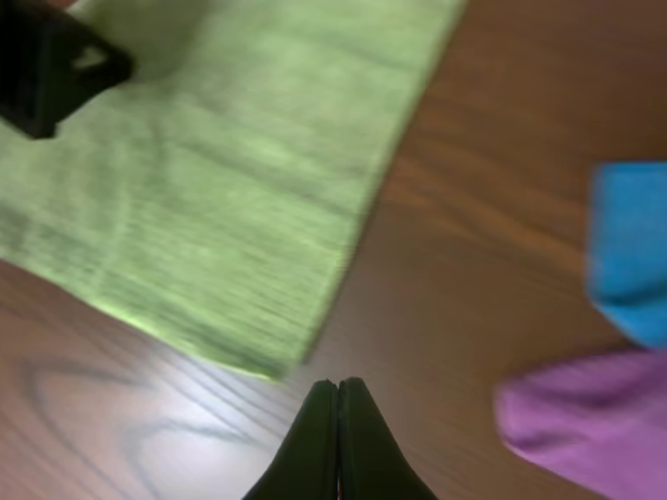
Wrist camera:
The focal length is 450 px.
The depth of the spot at pixel 307,390 is 29.3 centimeters.
The distance from the camera to the spot at pixel 407,427 is 28.0 centimeters.
From the lens, the spot at pixel 36,106 is about 23.1 centimeters away.
Judging by eye, the spot at pixel 514,467 is 26.8 centimeters from the camera.
Between the spot at pixel 136,418 and the spot at pixel 596,143, the one more in the foreground is the spot at pixel 596,143.
Going straight from the spot at pixel 644,225 to the spot at pixel 307,390 covers 22.5 centimeters.
Along the camera's viewing axis, the spot at pixel 644,225 is 25.7 centimeters out.
